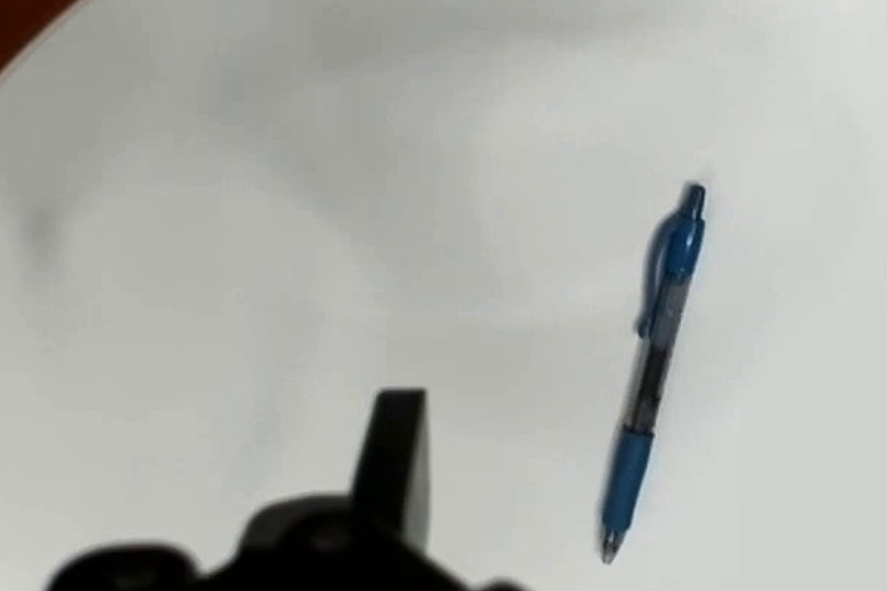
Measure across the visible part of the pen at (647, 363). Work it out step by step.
True span ≈ 13.9 cm
Opposite edges: (601, 553), (691, 182)
Span in pixels = √((691 - 601)² + (553 - 182)²) = 382 px
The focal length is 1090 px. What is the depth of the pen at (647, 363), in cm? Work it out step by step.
Distance from the camera = focal length · true span / span in pixels = 1090 · 13.9 / 382 = 39.7 cm
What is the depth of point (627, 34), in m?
0.34
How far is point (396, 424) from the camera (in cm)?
14.3
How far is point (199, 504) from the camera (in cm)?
38.3
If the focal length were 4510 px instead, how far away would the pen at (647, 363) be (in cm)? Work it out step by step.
Distance from the camera = focal length · true span / span in pixels = 4510 · 13.9 / 382 = 164.1 cm
